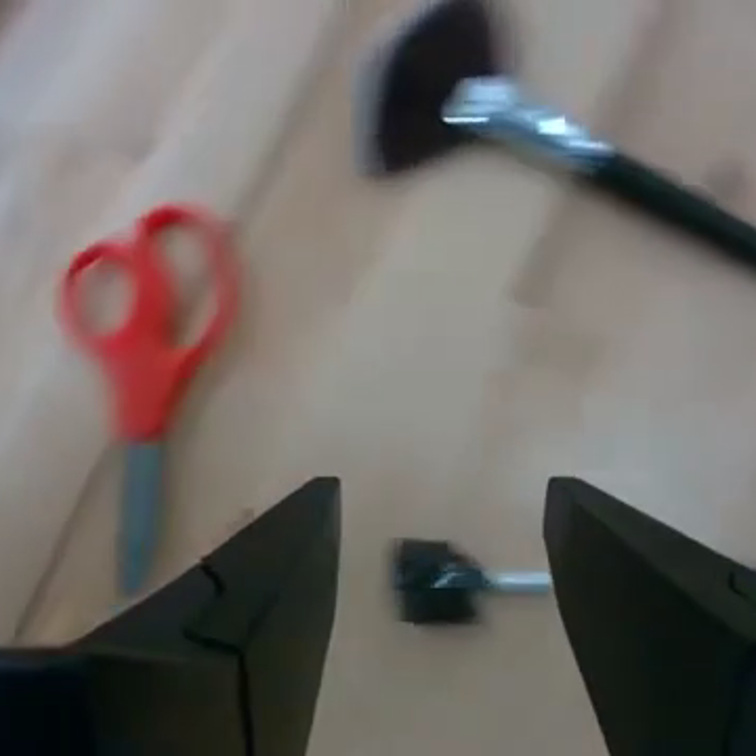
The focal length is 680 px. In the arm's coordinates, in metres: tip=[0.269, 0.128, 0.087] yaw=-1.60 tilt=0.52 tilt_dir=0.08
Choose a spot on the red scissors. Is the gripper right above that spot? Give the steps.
Red scissors: at (150, 364)
Where the gripper would land: (440, 502)
Offset right in the picture ≈ -0.092 m
Offset up in the picture ≈ 0.043 m
Picture right, in the arm's axes = (cos(yaw), sin(yaw)) = (cos(-1.60), sin(-1.60)) = (-0.029, -1.000)
Picture up, in the arm's axes = (-sin(yaw), cos(yaw)) = (1.000, -0.029)
Move = offset right × picture right + offset up × picture up = -0.092 × (-0.029, -1.000) + 0.043 × (1.000, -0.029) = (0.046, 0.091) m
Target = tip + move = (0.269, 0.128) + (0.046, 0.091) = (0.315, 0.219) m
Distance to move = √(0.046² + 0.091²) = 0.102 m
Lined up (within 0.02 m)? 0.102 ≥ 0.02, so no
